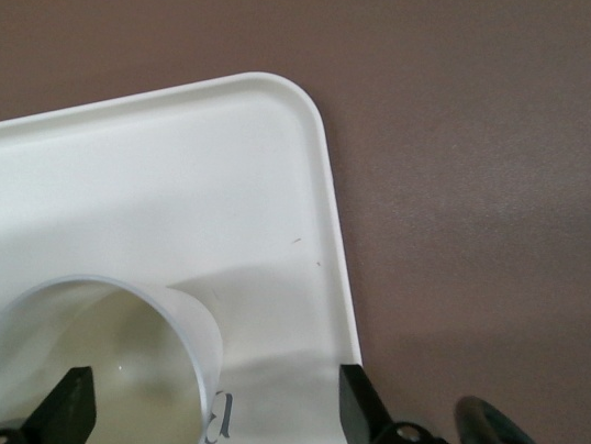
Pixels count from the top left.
With respect to the fingertips, the tray at <193, 189> shows up on the left side of the frame.
For the tray at <193, 189> to end up where the white cup at <149, 342> is, the camera-frame move is 2.0 centimeters to the left, 7.3 centimeters down and 0.8 centimeters back.
